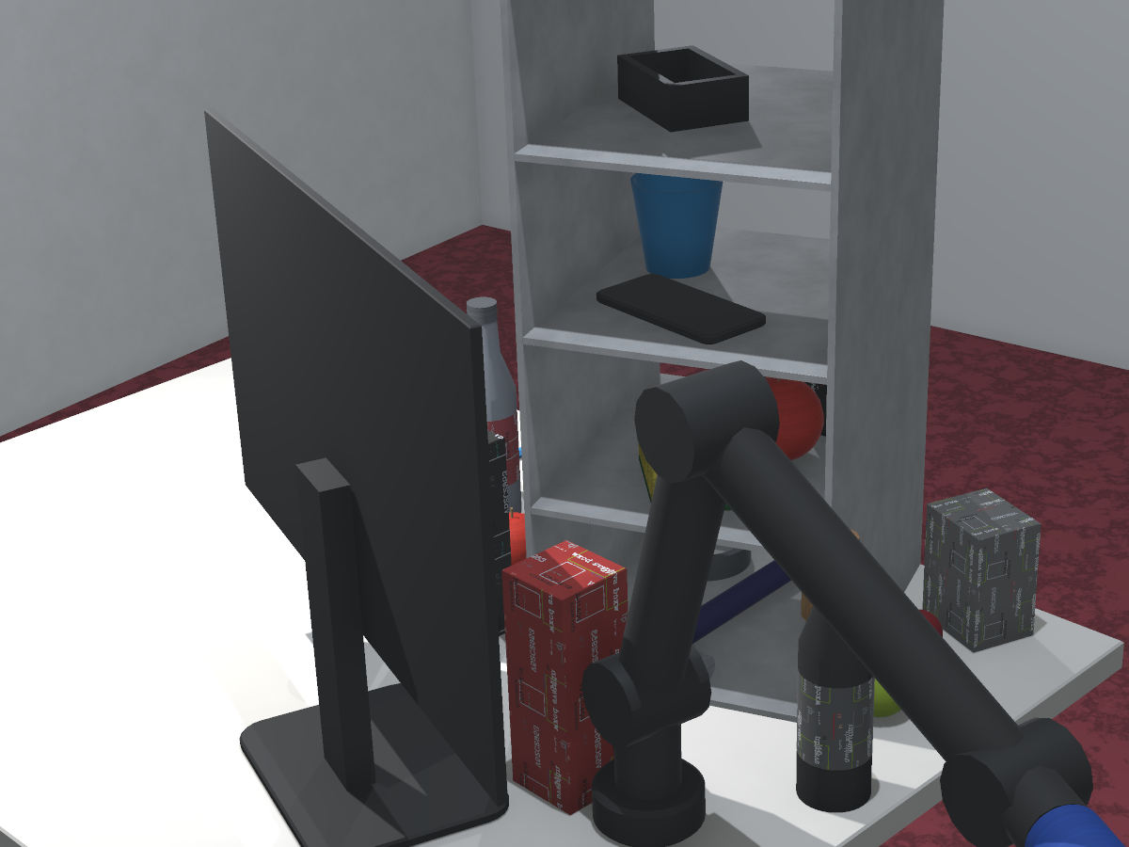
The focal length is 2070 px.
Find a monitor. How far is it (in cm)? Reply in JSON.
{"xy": [370, 511], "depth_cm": 153.9}
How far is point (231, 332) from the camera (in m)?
1.81
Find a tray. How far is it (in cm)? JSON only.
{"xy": [683, 99], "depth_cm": 168.0}
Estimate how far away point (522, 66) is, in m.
1.64
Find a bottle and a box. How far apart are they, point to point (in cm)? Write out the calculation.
Bottle: pixel (833, 721), depth ≈ 160.2 cm
Box: pixel (550, 663), depth ≈ 159.9 cm
Offset across the image ≈ 22.4 cm
Depth offset = 160.2 − 159.9 = 0.3 cm
Total distance = √(offset across the image² + depth offset²) = √(22.4² + 0.3²) = 22.4 cm
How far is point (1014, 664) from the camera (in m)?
1.83
